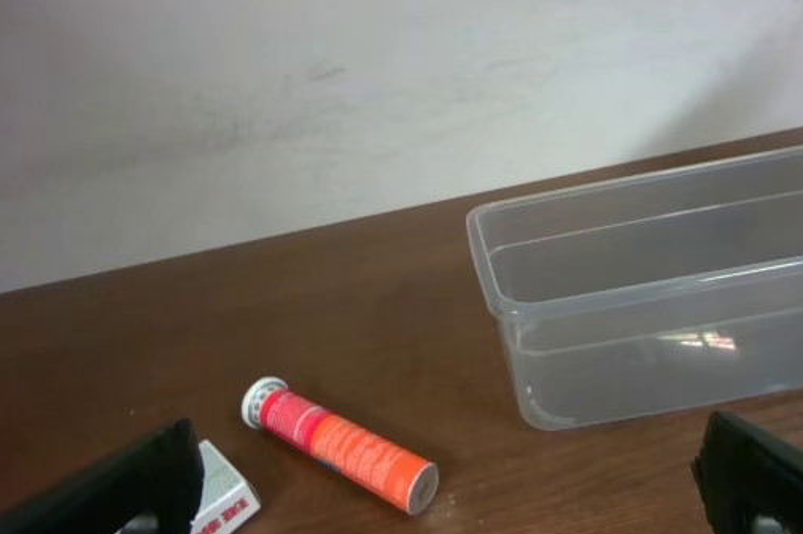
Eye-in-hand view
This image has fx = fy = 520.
[INFO] the container at pixel [737, 277] offset from the gripper tips along pointing direction (millimeters): 148
[INFO] the container at pixel [737, 277] lateral side relative to the gripper: right
